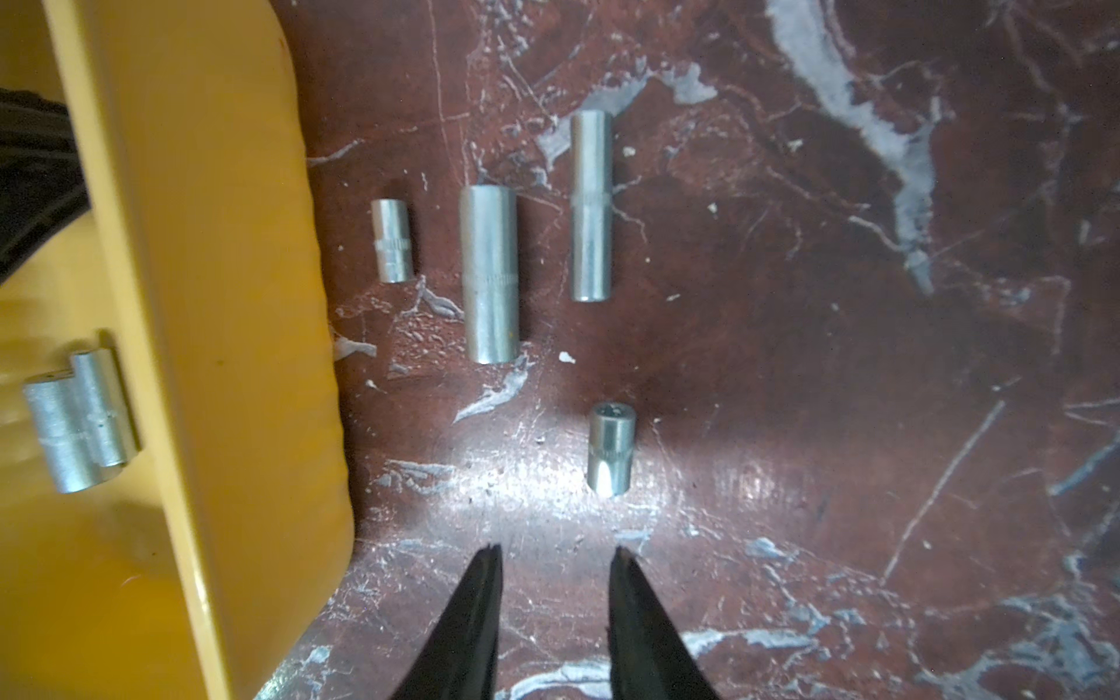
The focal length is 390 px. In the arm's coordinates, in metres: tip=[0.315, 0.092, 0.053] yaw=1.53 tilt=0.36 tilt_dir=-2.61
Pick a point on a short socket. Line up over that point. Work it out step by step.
Short socket: pixel (612, 416)
Going straight down, the gripper lands at: (578, 478)
Offset right in the image ≈ 0.012 m
Offset up in the image ≈ 0.027 m
Image right, in the arm's axes = (cos(yaw), sin(yaw)) = (cos(1.53), sin(1.53)) = (0.041, 0.999)
Image up, in the arm's axes = (-sin(yaw), cos(yaw)) = (-0.999, 0.041)
Move = offset right * image right + offset up * image up = 0.012 * (0.041, 0.999) + 0.027 * (-0.999, 0.041) = (-0.026, 0.013) m
Goal = tip + move = (0.315, 0.092) + (-0.026, 0.013) = (0.289, 0.105) m
Length of the move = sqrt((-0.026)^2 + 0.013^2) = 0.029 m
Already lined up (within 0.02 m)? 0.029 >= 0.02, so no
